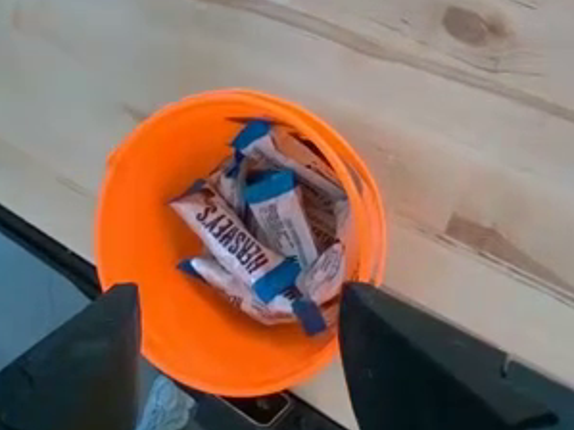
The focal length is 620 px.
Prompt: Now find how far point (152, 45) is from point (525, 64). [cm] Digits only.
Response: 24

Prompt: Range to point (152, 45) (cm)? Digits only.
Response: 44

Prompt: Is point (221, 64) at a shallower depth than point (525, 64)?
Response: Nope.

Prompt: What's the depth to point (381, 231) (cm)? Digits only.
Response: 31

Prompt: Would you say point (258, 296) sits under 16cm away from the camera?
Response: Nope.

Prompt: the camera and point (250, 329) less than 88cm apart?
Response: Yep.

Prompt: what is distance between point (381, 231) and point (137, 258)
[cm] Digits only.
Response: 14

